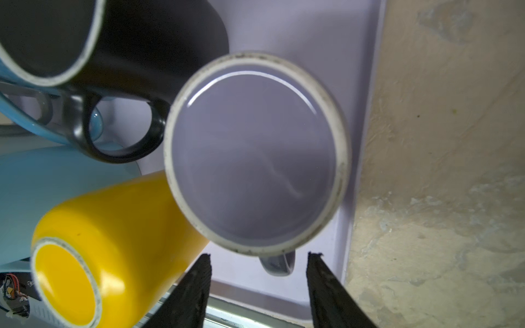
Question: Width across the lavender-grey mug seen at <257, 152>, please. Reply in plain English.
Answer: Something like 7.3 cm.

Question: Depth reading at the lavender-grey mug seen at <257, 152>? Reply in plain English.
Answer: 7.1 cm, roughly.

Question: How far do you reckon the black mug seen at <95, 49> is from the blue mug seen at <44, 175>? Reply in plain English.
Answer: Somewhere around 12.7 cm.

